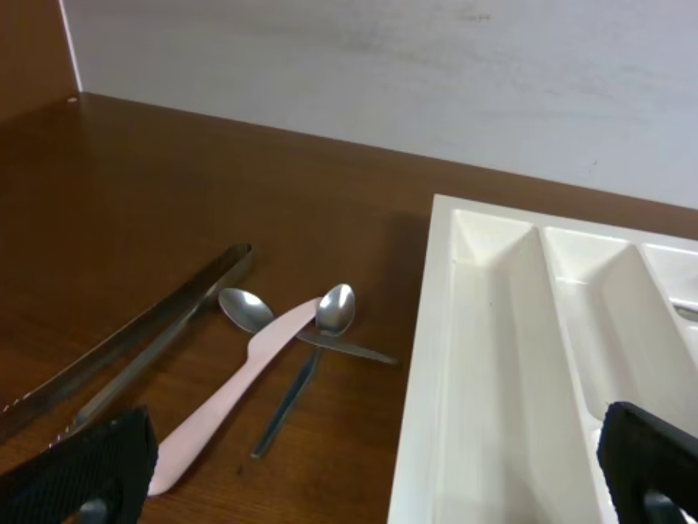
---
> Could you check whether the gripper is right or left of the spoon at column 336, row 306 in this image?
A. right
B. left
A
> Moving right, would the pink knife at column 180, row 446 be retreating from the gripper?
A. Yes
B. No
B
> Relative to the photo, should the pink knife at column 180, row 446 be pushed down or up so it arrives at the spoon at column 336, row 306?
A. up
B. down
A
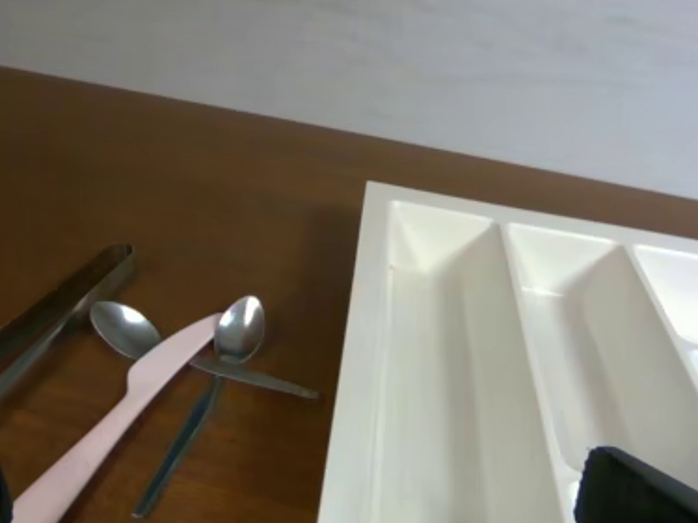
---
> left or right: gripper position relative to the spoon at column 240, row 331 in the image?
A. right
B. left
A
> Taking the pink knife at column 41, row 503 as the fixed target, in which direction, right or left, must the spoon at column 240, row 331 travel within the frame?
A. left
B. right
A
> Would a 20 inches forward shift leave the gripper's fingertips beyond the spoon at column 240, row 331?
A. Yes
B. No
A
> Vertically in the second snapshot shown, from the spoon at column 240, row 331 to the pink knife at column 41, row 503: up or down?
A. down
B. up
A
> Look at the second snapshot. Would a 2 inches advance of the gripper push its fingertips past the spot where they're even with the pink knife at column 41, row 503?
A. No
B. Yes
A
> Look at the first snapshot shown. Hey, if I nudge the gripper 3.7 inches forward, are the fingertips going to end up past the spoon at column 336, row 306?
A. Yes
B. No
B
